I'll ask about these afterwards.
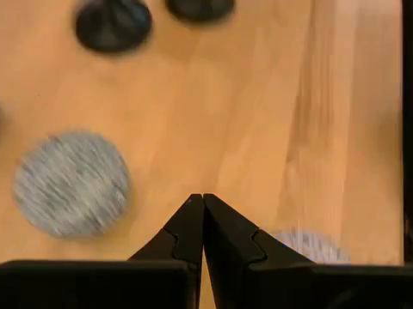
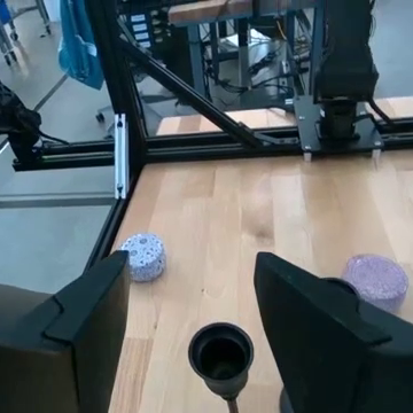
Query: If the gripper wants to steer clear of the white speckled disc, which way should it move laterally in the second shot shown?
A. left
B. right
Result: B. right
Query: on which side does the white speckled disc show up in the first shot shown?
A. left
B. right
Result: A. left
